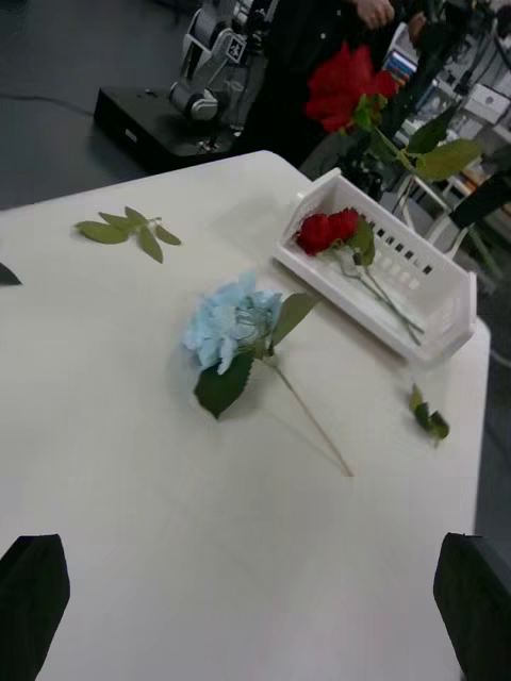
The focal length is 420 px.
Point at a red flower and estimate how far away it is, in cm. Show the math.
Pixel: (314, 235)
Edge pixels: (297, 243), (357, 215)
Span in pixels = sqrt((357 - 297)^2 + (243 - 215)^2) = 66 px
Actual span ≈ 12.6 cm
Depth = focal length * actual span / span in pixels = 420 * 12.6 / 66 = 80.2 cm
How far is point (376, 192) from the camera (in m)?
1.205
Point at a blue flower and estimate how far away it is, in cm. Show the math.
Pixel: (228, 322)
Edge pixels: (213, 294), (253, 346)
Span in pixels = sqrt((253 - 213)^2 + (346 - 294)^2) = 66 px
Actual span ≈ 7.8 cm
Depth = focal length * actual span / span in pixels = 420 * 7.8 / 66 = 49.6 cm
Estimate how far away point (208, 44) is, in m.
2.004
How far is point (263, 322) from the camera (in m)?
0.523
